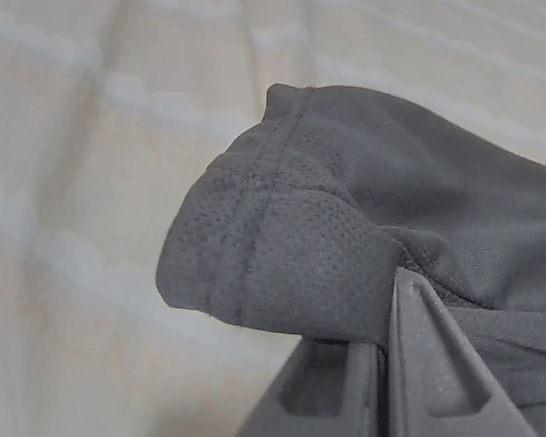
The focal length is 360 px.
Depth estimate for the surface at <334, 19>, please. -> approximately 201 mm
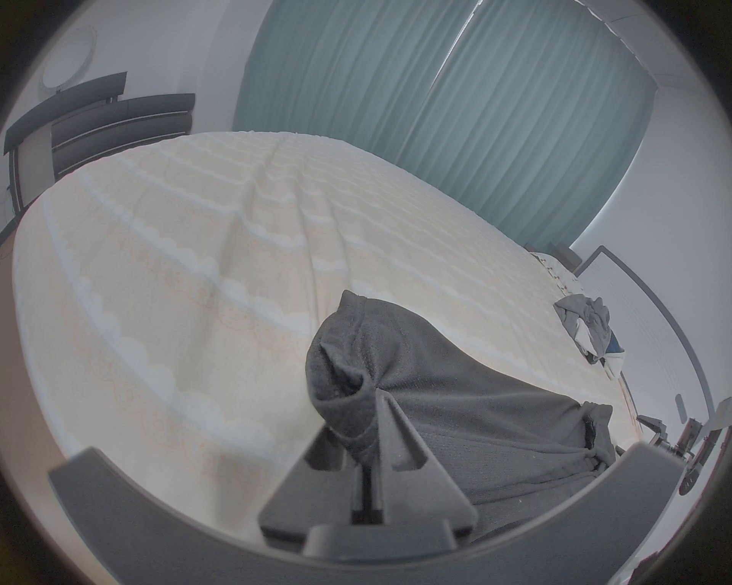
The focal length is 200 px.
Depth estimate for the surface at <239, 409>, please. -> approximately 80 mm
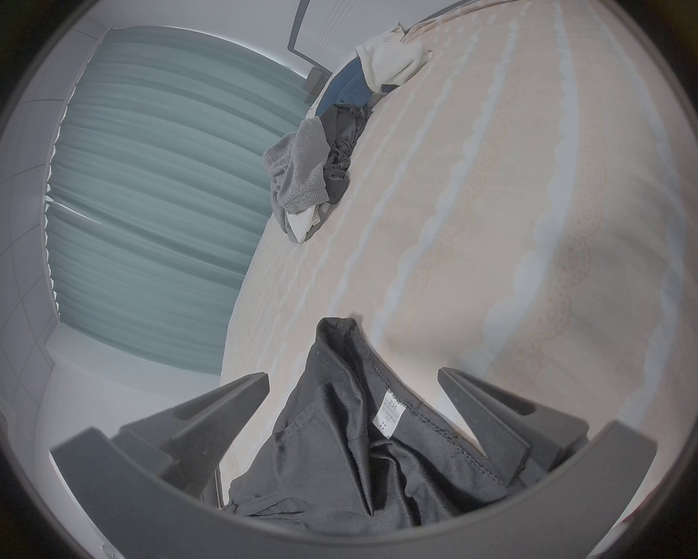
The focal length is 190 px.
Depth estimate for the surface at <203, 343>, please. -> approximately 1768 mm
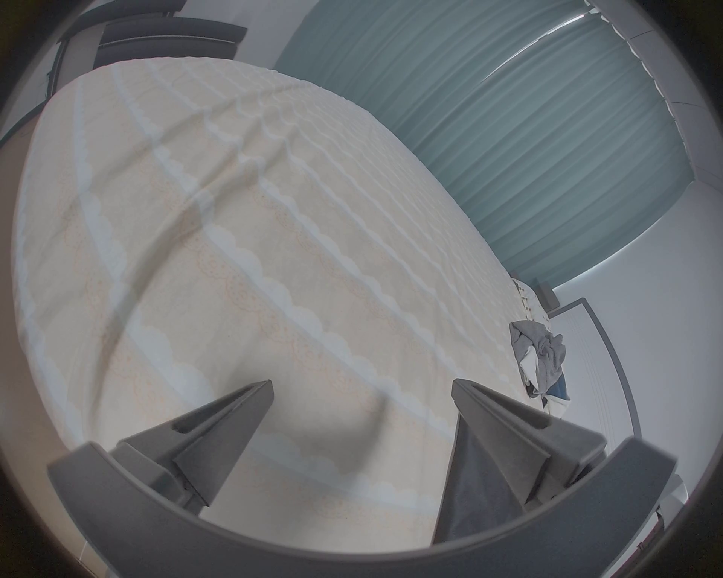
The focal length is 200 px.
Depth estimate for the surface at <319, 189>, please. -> approximately 213 mm
